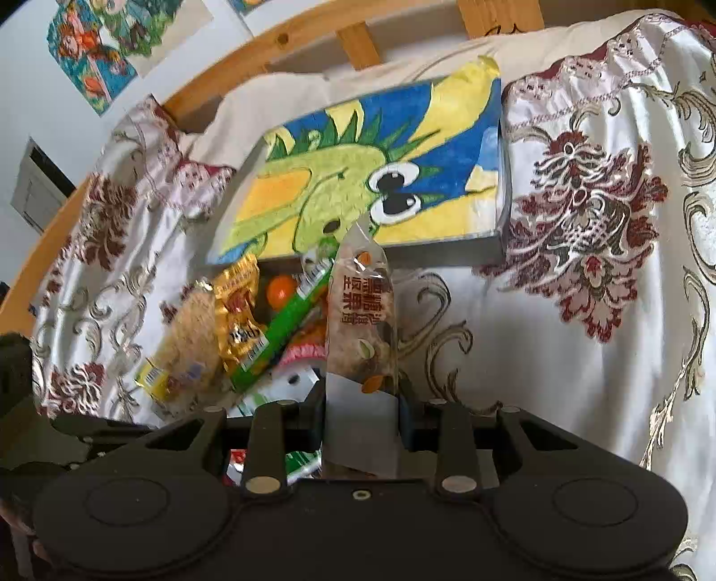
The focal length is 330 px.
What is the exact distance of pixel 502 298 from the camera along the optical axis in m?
0.188

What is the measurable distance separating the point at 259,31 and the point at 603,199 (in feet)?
2.005

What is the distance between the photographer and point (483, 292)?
0.205 m

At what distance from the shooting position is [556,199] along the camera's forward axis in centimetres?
21.8

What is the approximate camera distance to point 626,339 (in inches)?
5.31

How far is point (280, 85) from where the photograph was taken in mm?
424

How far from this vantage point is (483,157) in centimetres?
25.5

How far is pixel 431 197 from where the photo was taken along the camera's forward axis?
27.6 centimetres

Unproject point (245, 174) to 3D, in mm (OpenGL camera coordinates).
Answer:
(-171, 196, -440)

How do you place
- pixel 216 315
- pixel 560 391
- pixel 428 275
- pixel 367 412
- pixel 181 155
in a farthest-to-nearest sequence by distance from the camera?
1. pixel 181 155
2. pixel 216 315
3. pixel 428 275
4. pixel 560 391
5. pixel 367 412

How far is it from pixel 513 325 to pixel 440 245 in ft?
0.248

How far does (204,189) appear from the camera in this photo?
0.422 metres

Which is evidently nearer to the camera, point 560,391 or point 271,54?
point 560,391

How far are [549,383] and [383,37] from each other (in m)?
0.518

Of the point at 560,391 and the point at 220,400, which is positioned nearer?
the point at 560,391

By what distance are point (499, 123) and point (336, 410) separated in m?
0.268

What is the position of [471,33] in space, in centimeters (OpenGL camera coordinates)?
(15.7, 39.4, -33.7)
